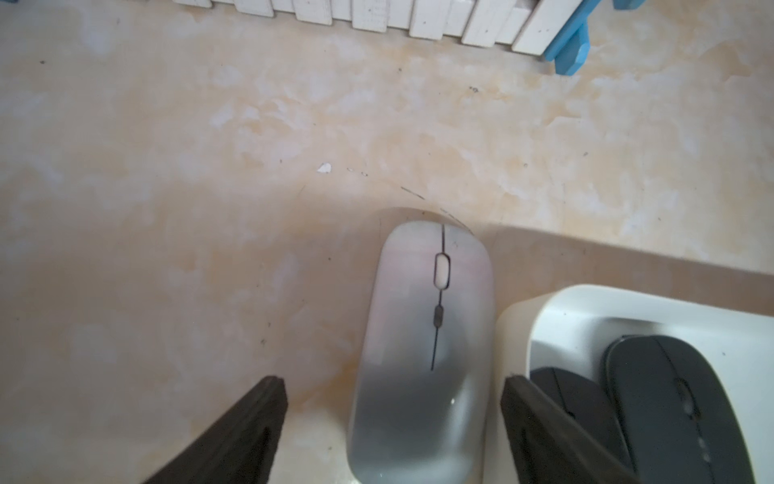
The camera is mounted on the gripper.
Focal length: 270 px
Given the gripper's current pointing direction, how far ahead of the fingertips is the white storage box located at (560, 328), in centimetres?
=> 4.4
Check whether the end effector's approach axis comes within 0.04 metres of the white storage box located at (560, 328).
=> nope
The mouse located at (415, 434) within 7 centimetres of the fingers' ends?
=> yep
